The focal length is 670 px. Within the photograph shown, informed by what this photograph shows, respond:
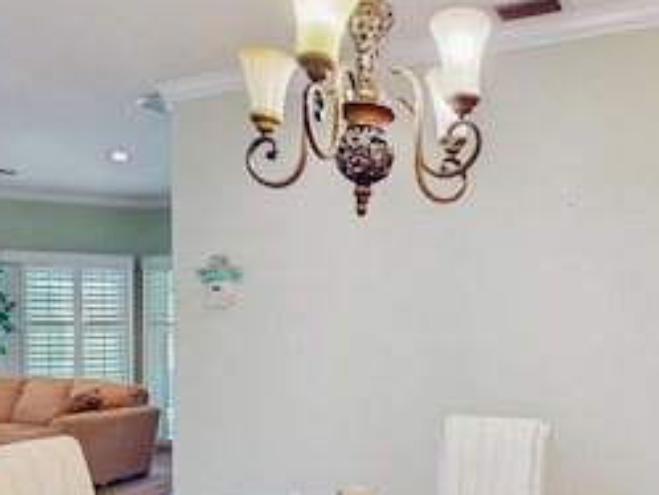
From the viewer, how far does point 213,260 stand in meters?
4.09

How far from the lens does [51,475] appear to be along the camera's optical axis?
2241 mm

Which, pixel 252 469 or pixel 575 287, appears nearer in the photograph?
pixel 575 287

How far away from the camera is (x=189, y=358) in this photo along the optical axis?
414 centimetres

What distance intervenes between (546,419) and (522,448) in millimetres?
575

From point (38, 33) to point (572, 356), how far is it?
300cm

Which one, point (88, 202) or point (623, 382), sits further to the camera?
point (88, 202)

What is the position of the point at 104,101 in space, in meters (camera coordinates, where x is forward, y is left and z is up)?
(4.78, 1.33, 0.88)

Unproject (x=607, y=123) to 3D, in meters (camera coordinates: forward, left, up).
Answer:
(2.92, -1.27, 0.57)

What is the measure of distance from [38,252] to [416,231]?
5.82 m

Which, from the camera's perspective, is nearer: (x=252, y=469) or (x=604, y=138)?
(x=604, y=138)

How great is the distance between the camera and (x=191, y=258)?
13.7 ft

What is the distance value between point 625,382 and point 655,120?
1.17m

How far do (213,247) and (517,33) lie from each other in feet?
6.77

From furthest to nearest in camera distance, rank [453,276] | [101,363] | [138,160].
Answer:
1. [101,363]
2. [138,160]
3. [453,276]

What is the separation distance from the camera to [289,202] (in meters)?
3.83

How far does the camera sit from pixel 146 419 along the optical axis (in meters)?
6.38

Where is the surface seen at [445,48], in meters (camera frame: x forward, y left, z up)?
(1.75, -0.31, 0.50)

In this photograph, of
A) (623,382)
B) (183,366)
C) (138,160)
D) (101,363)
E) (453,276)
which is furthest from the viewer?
(101,363)

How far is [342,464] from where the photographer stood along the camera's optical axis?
3.47 m

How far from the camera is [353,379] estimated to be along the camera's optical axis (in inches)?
138

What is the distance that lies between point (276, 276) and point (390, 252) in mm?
716

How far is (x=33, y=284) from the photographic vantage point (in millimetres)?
8097
